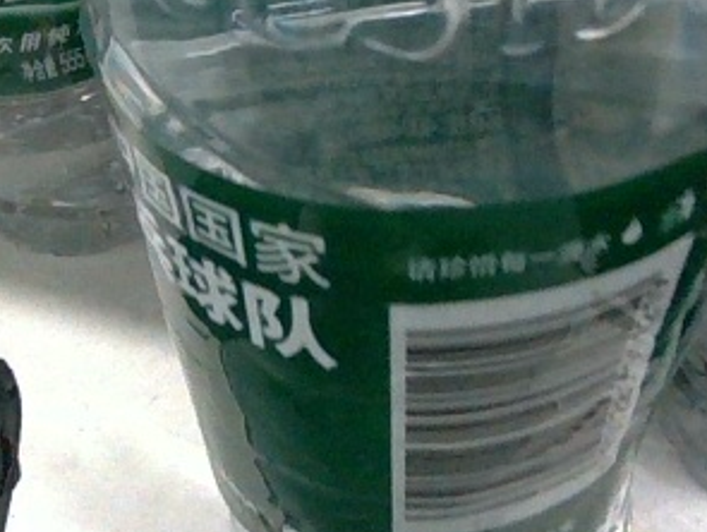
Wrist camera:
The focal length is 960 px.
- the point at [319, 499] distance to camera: 81 mm
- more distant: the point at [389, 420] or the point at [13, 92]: the point at [13, 92]
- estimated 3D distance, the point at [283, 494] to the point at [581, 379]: 27 mm
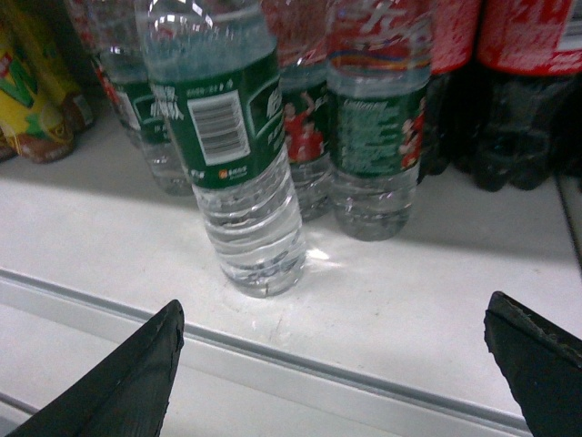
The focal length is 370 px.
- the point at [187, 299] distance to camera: 257 mm
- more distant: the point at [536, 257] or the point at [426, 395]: the point at [536, 257]
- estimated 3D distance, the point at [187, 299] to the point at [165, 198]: 138 mm
